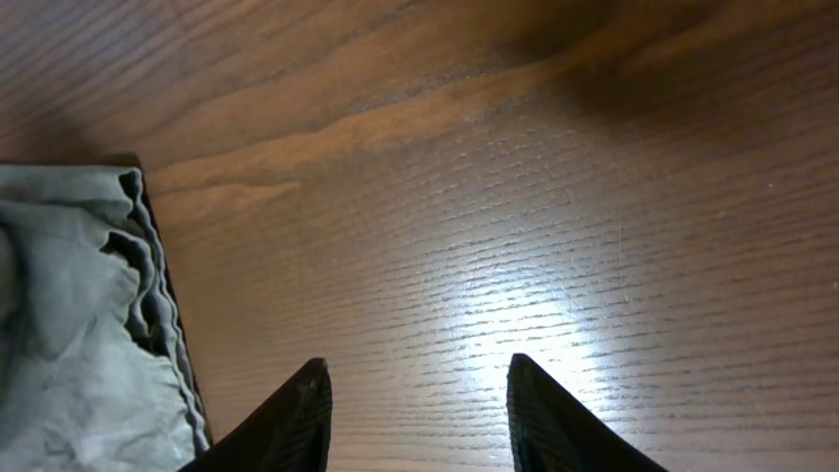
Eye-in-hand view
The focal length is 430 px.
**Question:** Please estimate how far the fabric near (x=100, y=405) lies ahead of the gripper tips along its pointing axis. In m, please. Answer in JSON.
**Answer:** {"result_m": 0.142}

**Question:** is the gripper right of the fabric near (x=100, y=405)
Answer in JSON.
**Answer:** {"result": true}

